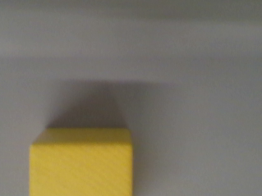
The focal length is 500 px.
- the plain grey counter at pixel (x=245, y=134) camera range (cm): 25.7
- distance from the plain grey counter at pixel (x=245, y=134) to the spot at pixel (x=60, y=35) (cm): 10.5
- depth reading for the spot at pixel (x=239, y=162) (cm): 25.8
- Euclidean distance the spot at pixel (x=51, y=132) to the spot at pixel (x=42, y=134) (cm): 0.7
